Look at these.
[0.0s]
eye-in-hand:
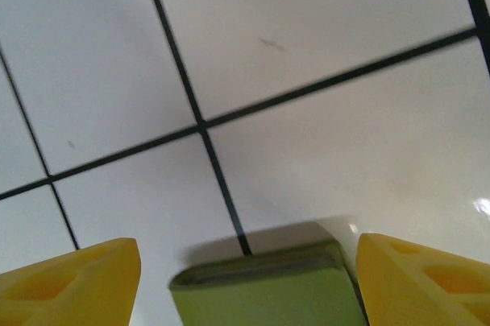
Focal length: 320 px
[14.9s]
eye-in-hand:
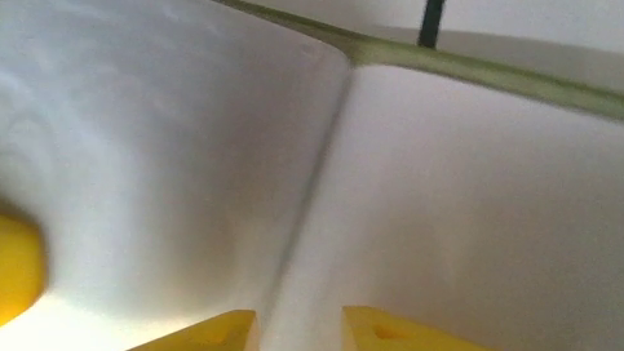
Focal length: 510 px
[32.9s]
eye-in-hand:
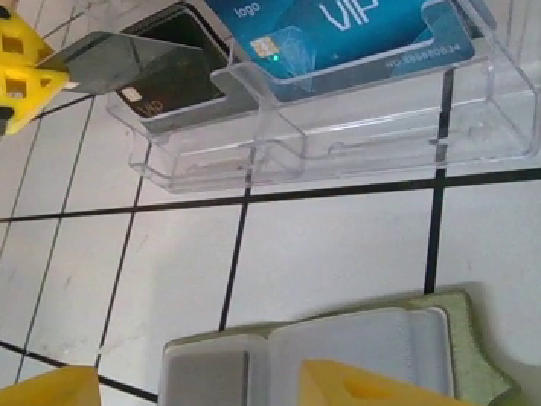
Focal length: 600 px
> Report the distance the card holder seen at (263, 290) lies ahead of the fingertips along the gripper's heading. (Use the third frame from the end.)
0.011 metres.
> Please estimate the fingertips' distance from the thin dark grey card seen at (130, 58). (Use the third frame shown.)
0.203 metres.
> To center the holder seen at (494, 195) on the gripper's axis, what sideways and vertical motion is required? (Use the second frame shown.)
0.038 metres right, 0.020 metres up.
